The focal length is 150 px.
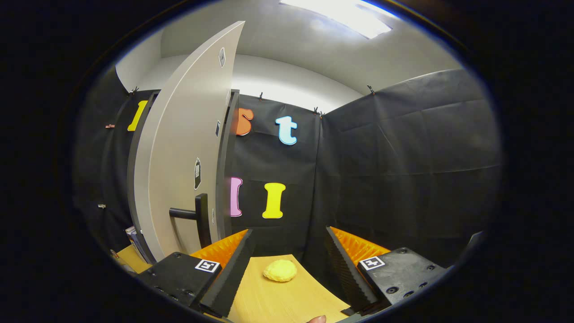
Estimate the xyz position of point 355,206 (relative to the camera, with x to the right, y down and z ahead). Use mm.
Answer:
(377, 262, 702)

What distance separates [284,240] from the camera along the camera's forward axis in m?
0.991

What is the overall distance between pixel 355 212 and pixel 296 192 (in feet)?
1.591

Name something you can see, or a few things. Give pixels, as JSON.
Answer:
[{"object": "door", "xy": [184, 157]}, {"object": "wooden table", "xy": [287, 300]}]

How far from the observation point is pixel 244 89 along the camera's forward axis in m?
1.094

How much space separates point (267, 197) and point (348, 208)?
0.549 metres

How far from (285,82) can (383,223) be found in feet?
5.208

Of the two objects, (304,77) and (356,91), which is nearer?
(304,77)

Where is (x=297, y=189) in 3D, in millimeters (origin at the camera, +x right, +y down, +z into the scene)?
(71, 207, 1062)

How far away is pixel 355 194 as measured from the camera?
0.725 meters

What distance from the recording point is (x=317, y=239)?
36.67 inches

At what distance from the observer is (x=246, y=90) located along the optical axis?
1096 mm

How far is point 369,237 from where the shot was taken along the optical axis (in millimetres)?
561

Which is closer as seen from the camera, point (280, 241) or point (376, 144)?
point (376, 144)

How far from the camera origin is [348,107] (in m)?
0.850

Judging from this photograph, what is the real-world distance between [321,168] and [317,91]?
107.4cm

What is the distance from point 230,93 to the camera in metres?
0.389

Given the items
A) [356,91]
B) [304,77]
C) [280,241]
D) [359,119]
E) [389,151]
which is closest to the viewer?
[389,151]
